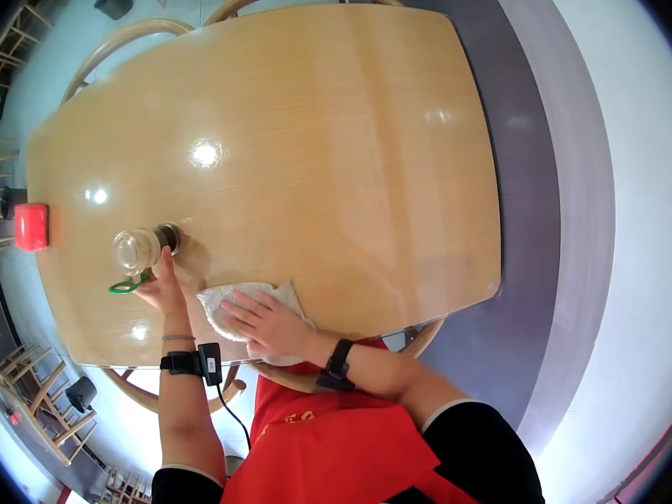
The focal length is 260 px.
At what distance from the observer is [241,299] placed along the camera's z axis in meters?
0.421

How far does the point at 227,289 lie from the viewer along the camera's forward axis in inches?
16.53

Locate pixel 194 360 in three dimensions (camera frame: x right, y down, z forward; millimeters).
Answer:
(-218, 171, 330)

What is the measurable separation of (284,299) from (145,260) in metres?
0.238

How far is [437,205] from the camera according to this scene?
78.4cm

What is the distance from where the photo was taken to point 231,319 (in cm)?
42.3

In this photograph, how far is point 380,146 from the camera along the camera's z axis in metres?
1.022

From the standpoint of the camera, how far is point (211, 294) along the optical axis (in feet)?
1.369

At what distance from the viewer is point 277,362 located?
0.446 meters

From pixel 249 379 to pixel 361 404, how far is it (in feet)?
2.462

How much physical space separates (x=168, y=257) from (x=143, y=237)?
2.49 inches

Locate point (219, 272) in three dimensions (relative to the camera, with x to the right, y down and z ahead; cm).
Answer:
(-20.9, 3.8, 43.1)

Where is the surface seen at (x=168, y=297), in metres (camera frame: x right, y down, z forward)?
(-0.260, 0.073, 0.335)

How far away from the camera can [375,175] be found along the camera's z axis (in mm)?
1114

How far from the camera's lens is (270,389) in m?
0.566
